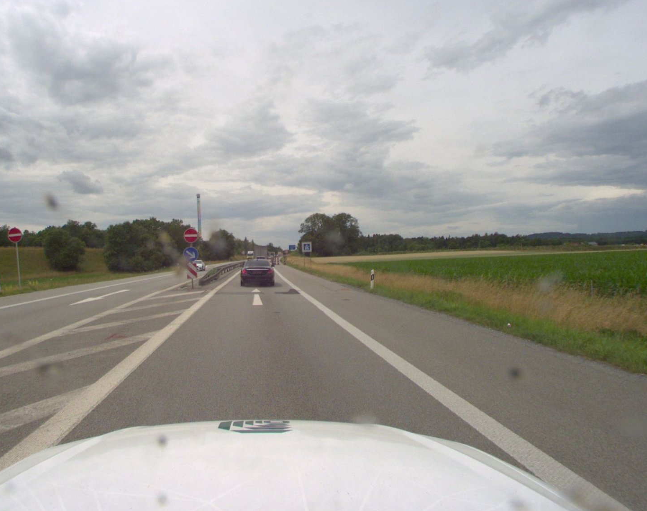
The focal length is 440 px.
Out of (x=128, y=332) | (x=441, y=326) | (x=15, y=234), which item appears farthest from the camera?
(x=15, y=234)

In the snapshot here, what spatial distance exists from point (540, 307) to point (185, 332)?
1132 cm

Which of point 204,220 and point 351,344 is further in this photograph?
point 204,220

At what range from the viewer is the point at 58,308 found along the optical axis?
40.9 ft

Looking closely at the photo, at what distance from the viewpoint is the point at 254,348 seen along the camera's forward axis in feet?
23.6

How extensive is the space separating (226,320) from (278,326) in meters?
1.63

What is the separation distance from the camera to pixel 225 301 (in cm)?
1527

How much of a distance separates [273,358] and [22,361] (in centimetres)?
374

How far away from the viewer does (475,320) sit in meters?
10.9

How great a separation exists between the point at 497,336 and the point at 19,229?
73.7 feet

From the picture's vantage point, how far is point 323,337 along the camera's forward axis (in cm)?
856

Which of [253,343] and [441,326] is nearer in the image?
[253,343]

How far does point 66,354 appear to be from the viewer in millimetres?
6274

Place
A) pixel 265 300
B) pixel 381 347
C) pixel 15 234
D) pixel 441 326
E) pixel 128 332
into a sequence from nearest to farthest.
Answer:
pixel 381 347 < pixel 128 332 < pixel 441 326 < pixel 265 300 < pixel 15 234

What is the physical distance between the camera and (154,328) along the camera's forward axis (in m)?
9.09

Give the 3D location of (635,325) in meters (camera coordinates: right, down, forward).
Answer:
(7.04, 1.61, 11.60)

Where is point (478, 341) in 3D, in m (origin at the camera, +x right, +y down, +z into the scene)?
(2.65, 1.51, 8.40)

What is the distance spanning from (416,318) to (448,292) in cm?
981

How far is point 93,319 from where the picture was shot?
1020 cm

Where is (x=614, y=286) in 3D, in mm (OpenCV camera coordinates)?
(10930, 1193, 19140)

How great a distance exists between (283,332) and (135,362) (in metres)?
3.49

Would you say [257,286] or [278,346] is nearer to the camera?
[278,346]

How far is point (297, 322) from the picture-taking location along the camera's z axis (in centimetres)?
1021
